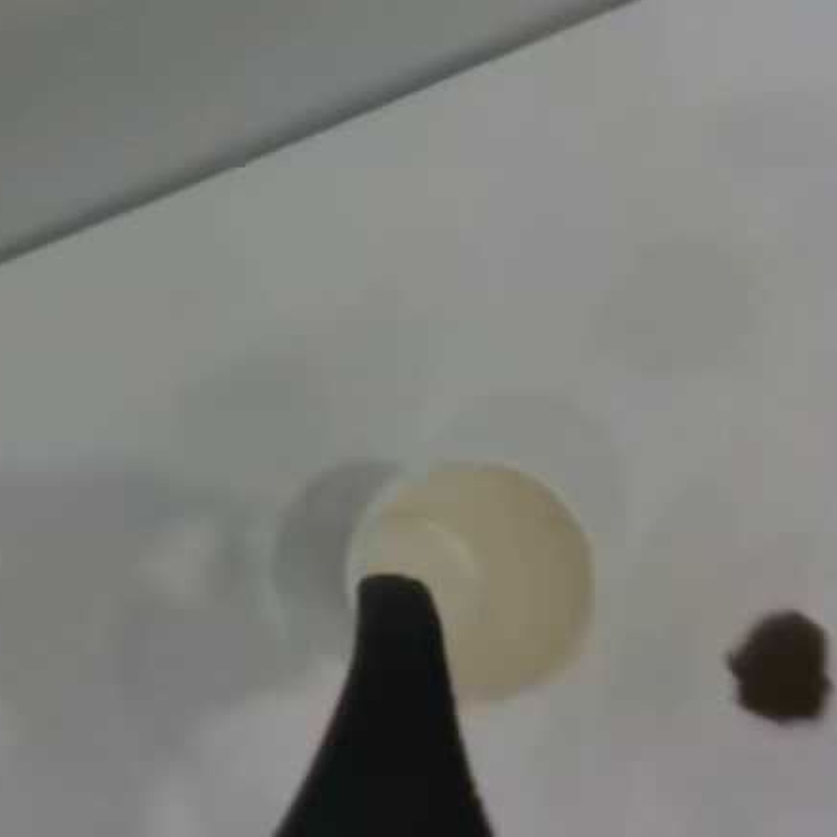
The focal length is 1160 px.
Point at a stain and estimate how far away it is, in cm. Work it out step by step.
Location: (784, 685)
Edges: (774, 612), (784, 724)
Size in the image = √((784 - 774)² + (724 - 612)²) = 112 px
Physical size ≈ 4.9 cm
Depth = focal length × physical size / size in the image = 1160 × 4.9 / 112 = 50.8 cm
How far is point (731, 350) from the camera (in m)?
0.551
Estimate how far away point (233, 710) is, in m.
0.512
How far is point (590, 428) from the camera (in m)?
0.541
